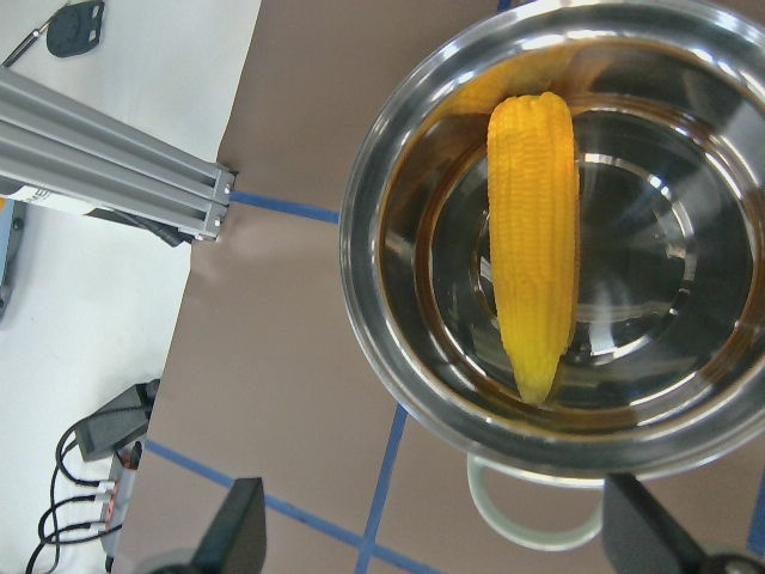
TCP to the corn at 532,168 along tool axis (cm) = 15.9
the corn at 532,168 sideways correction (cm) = 6.9 right
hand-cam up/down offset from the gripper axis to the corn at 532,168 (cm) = 10.9 up
